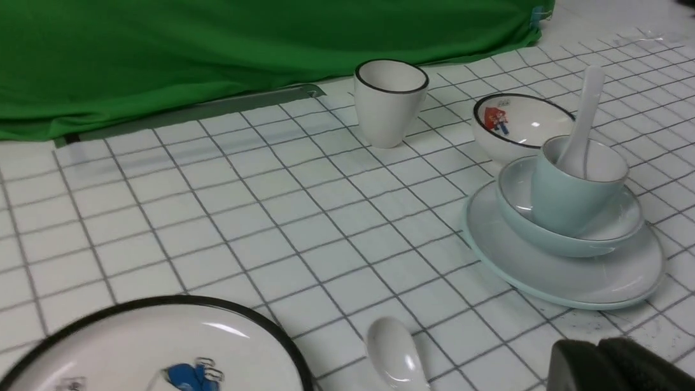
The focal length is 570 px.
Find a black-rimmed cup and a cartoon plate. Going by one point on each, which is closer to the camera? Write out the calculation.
Black-rimmed cup: at (387, 115), depth ≈ 59.0 cm
Cartoon plate: at (170, 379), depth ≈ 37.1 cm
Depths: 37.1 < 59.0
Answer: cartoon plate
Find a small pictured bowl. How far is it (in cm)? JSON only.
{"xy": [517, 120], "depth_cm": 65.2}
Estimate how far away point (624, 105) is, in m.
0.82
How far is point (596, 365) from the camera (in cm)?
10.3
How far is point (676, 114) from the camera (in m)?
0.81
